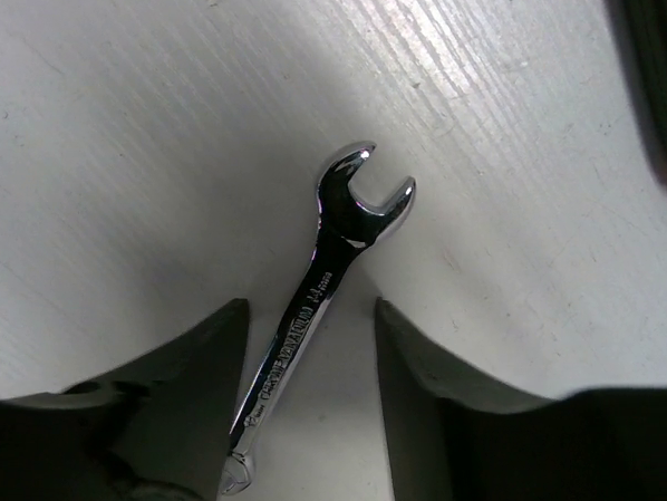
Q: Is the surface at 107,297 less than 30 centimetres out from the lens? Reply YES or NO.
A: YES.
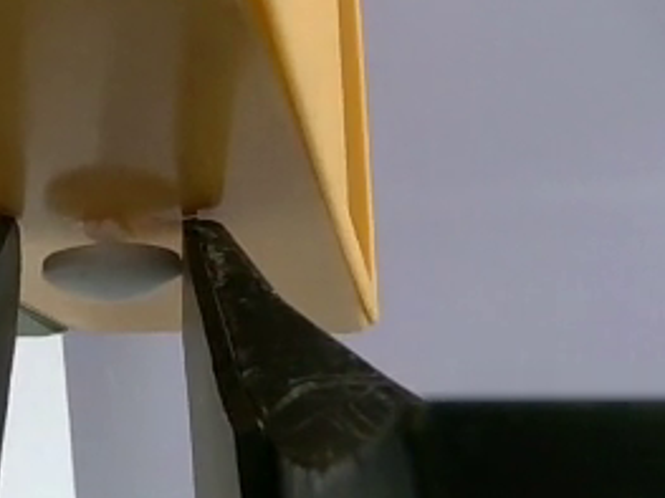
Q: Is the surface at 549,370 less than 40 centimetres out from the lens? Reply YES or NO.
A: NO.
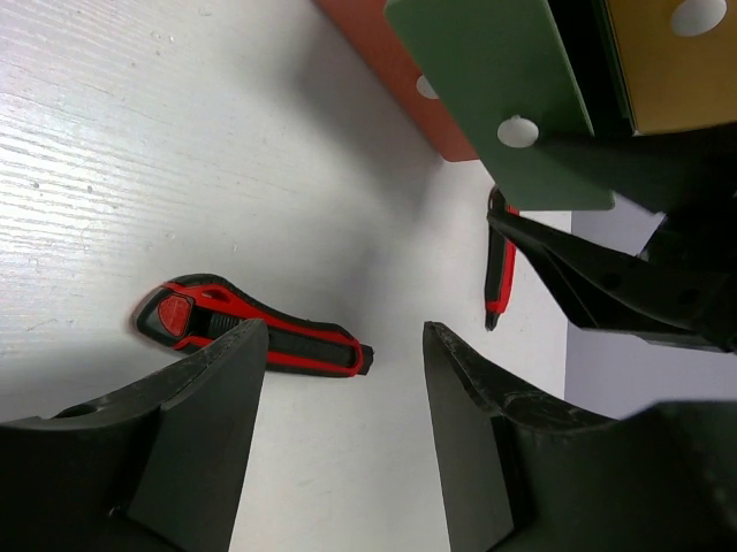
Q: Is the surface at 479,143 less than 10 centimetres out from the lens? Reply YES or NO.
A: NO.
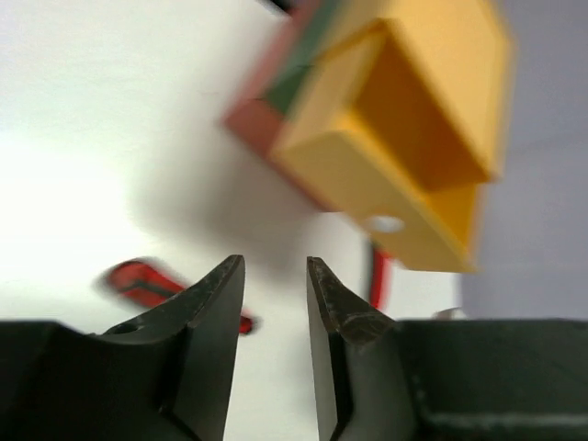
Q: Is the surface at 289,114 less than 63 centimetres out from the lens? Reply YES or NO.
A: YES.
